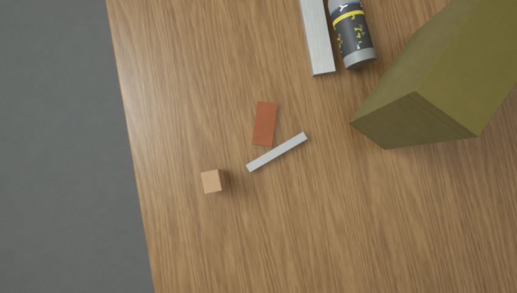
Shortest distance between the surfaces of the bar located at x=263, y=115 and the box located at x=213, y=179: 57 mm
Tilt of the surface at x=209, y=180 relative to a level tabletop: 0°
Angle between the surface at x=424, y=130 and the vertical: 0°
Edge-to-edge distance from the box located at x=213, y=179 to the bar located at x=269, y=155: 35 mm
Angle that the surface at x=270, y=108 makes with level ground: 0°
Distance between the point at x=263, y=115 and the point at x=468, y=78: 273 mm
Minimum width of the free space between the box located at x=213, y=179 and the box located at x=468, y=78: 200 mm
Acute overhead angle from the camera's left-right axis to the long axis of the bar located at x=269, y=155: 30°
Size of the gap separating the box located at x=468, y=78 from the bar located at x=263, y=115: 109 mm
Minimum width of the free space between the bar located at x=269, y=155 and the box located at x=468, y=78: 67 mm
